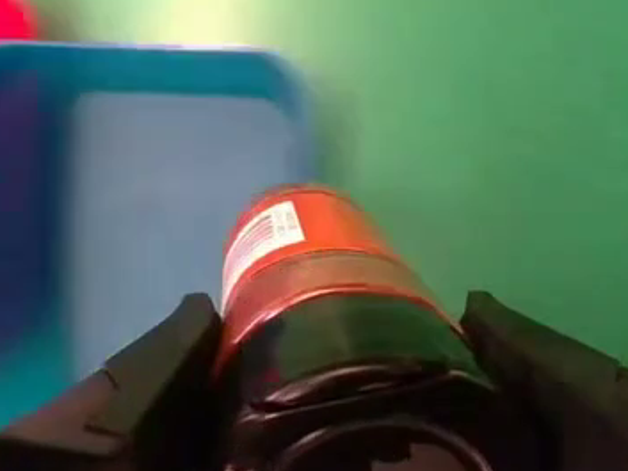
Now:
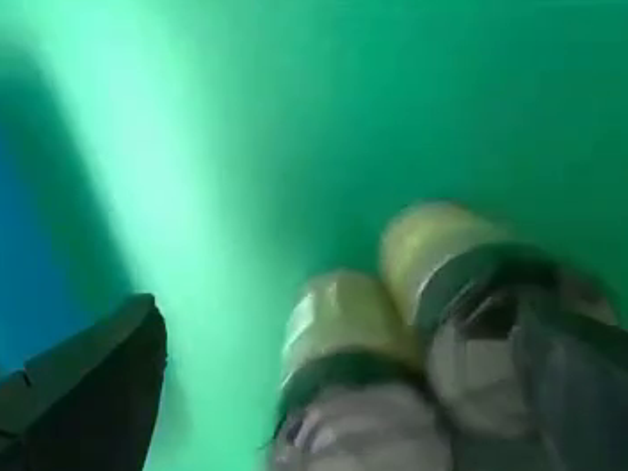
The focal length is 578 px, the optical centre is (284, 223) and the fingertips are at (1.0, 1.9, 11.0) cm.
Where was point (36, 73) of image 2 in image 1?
[342, 122]
